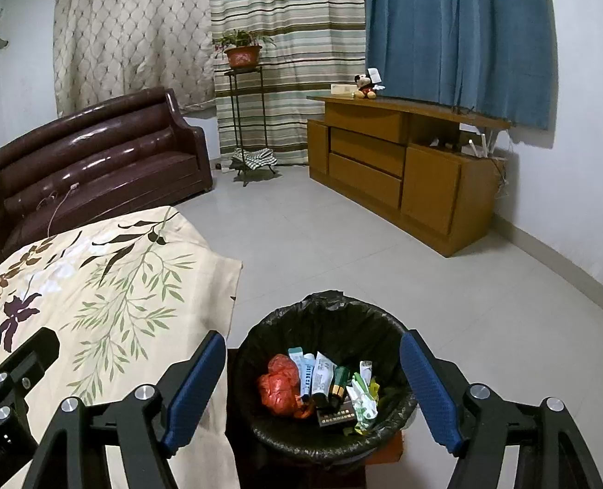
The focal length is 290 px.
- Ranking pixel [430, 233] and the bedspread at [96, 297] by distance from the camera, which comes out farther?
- Pixel [430, 233]
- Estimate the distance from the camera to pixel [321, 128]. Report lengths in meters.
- 1.87 meters
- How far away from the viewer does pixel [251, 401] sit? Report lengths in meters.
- 0.30 meters
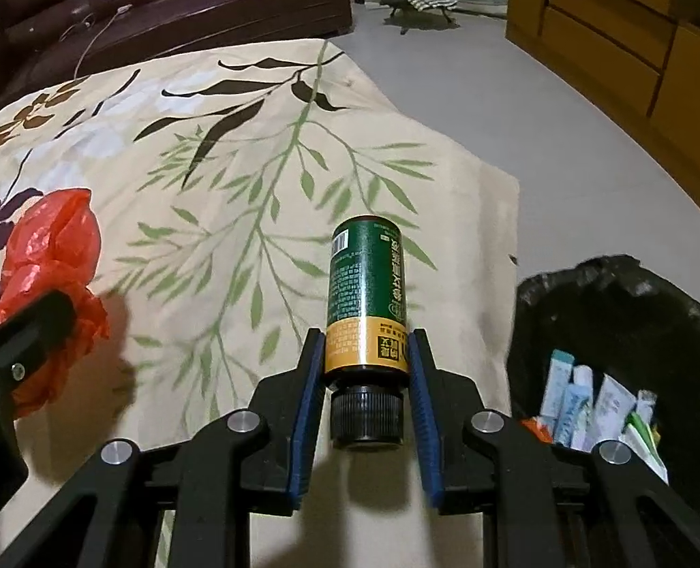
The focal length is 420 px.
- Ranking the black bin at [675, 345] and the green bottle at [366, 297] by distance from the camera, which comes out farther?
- The black bin
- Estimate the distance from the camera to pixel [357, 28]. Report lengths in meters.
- 1.91 meters
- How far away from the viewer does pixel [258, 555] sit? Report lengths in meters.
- 0.11 meters
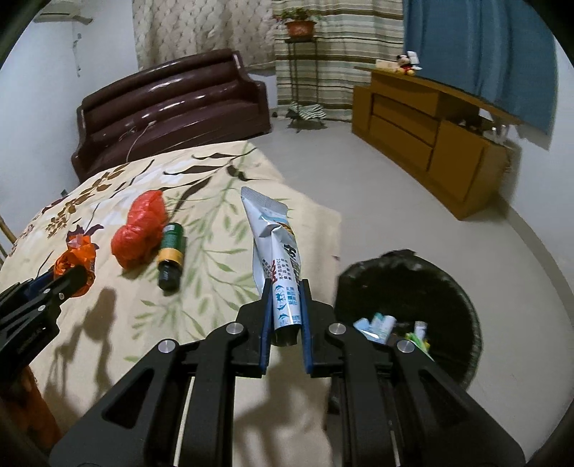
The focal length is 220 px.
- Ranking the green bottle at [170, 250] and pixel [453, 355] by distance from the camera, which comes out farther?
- Pixel [453, 355]
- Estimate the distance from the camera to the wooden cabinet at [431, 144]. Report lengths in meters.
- 1.05 meters
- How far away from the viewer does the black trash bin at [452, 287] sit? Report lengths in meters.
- 0.25 meters
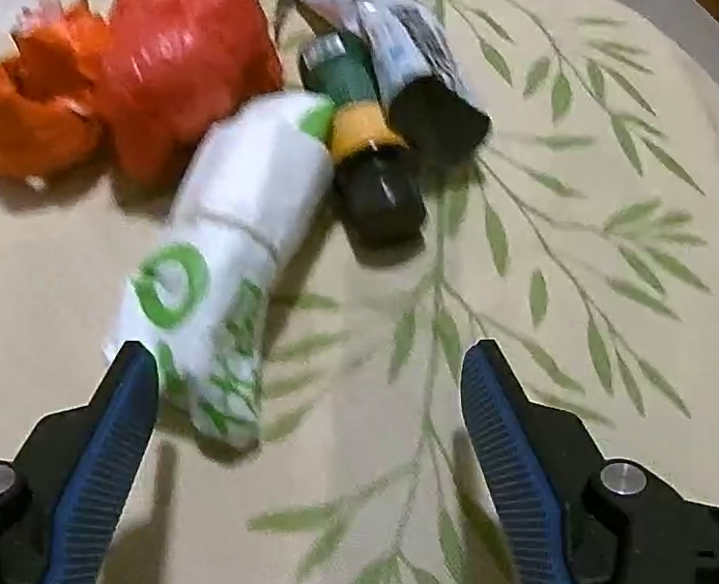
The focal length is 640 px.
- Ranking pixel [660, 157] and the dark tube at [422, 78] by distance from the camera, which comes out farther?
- Pixel [660, 157]
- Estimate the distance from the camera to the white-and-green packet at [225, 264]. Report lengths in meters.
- 0.13 meters
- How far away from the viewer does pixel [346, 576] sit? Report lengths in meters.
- 0.12 meters
